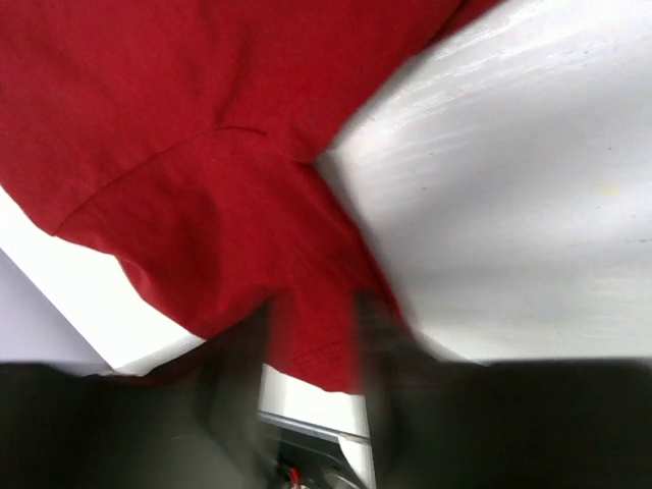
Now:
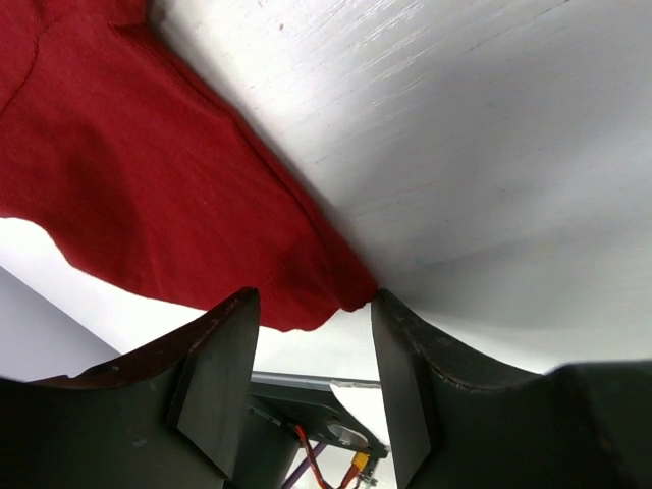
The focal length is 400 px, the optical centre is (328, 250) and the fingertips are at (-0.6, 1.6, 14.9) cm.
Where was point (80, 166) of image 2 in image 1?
[189, 225]
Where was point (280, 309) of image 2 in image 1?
[332, 373]
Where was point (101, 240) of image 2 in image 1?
[184, 287]
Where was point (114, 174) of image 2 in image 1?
[213, 236]
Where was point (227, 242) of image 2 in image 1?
[300, 310]
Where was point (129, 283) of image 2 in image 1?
[193, 325]
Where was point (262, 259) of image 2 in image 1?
[329, 330]
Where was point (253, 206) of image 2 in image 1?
[341, 292]
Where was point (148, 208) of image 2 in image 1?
[233, 268]
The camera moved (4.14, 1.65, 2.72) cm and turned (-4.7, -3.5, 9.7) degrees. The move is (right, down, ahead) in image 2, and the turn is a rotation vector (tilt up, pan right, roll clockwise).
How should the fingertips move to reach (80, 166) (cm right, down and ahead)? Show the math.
In image 1: (189, 225)
Lens distortion: small
Corrected for the turn = (189, 225) rotated by (4.7, 3.5, -9.7) degrees = (210, 214)
Parallax in x = 210 − 80 = 130 px
Pixels from centre = 210 − 328 = -118 px
Depth = (focal length × move right − pixels from centre × move ahead) ÷ parallax = (400 × 4.14 − (-118) × 2.72) ÷ 130 = (1656 − (-320.96)) ÷ 130 = 1976.96 ÷ 130 = 15.2 cm
Right of the camera = (x − centre x) × depth ÷ focal length = (80 − 328) × 15.2 ÷ 400 = -9.4 cm
Down from the camera = (y − centre y) × depth ÷ focal length = (166 − 250) × 15.2 ÷ 400 = -3.2 cm
Offset = (right, down, depth) − fingertips = (-9.4, -3.2, 15.2) − (-0.6, 1.6, 14.9) = (-8.8, -4.8, 0.3) cm
Would closing now pinch that exact spot? no
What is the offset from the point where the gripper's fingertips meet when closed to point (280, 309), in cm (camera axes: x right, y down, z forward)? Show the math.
In image 1: (332, 373)
Lens distortion: small
Corrected for the turn = (332, 373) rotated by (4.7, 3.5, -9.7) degrees = (374, 334)
Parallax in x = 374 − 280 = 94 px
Pixels from centre = 374 − 328 = 46 px
Depth = (focal length × move right − pixels from centre × move ahead) ÷ parallax = (400 × 4.14 − 46 × 2.72) ÷ 94 = (1656 − 125.12) ÷ 94 = 1530.88 ÷ 94 = 16.3 cm
Right of the camera = (x − centre x) × depth ÷ focal length = (280 − 328) × 16.3 ÷ 400 = -2.0 cm
Down from the camera = (y − centre y) × depth ÷ focal length = (309 − 250) × 16.3 ÷ 400 = 2.4 cm
Offset = (right, down, depth) − fingertips = (-2.0, 2.4, 16.3) − (-0.6, 1.6, 14.9) = (-1.4, 0.8, 1.4) cm
Would closing now pinch that exact spot? maybe
